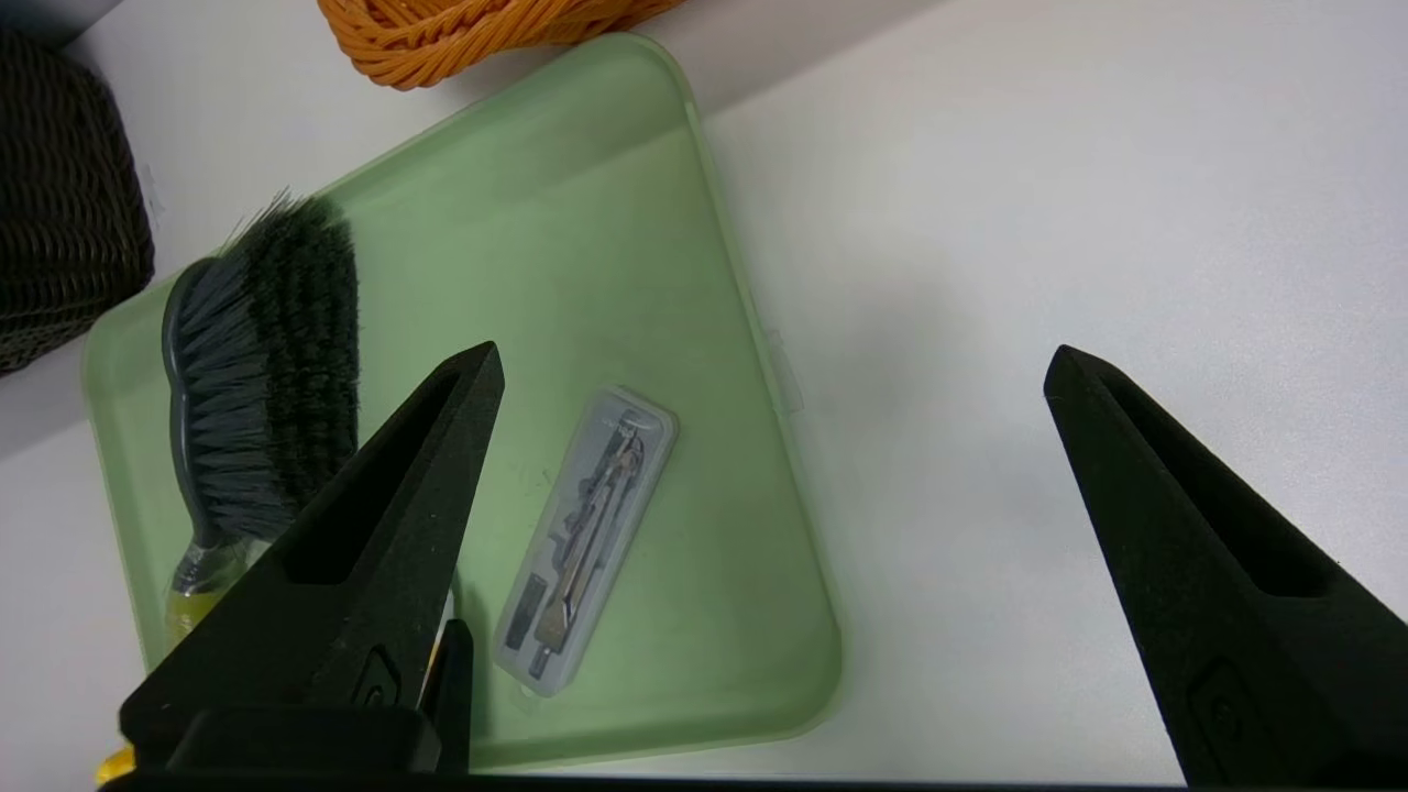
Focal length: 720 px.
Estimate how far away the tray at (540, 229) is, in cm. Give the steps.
Real size ~ 27.3 cm
Edges: (479, 104), (669, 749)
Size in the image = sqrt((669 - 479)**2 + (749 - 104)**2) = 672 px
Depth = focal length * real size / size in the image = 720 * 27.3 / 672 = 29.2 cm
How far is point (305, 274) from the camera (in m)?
0.306
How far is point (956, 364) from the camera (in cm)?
23.9
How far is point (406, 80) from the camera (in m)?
0.214
